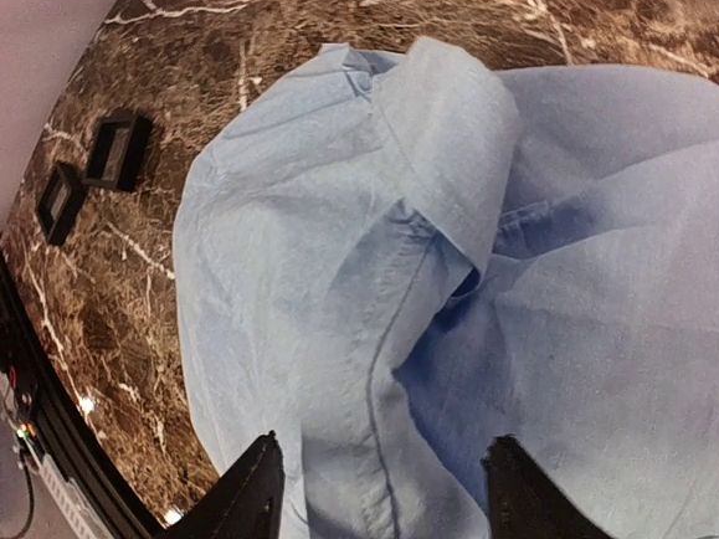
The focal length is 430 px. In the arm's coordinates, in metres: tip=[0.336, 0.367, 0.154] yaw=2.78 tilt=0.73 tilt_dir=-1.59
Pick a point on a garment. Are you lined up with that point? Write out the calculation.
Garment: pixel (440, 253)
Spot straight below the gripper: (388, 456)
Offset right in the image ≈ 0.012 m
Offset up in the image ≈ 0.051 m
Image right, in the arm's axes = (cos(yaw), sin(yaw)) = (cos(2.78), sin(2.78)) = (-0.935, 0.354)
Image up, in the arm's axes = (-sin(yaw), cos(yaw)) = (-0.354, -0.935)
Move = offset right × image right + offset up × image up = 0.012 × (-0.935, 0.354) + 0.051 × (-0.354, -0.935) = (-0.029, -0.043) m
New position = tip + move = (0.336, 0.367) + (-0.029, -0.043) = (0.307, 0.324) m
Length of the move = √((-0.029)² + (-0.043)²) = 0.052 m
Lined up (within 0.02 m)? 0.052 ≥ 0.02, so no
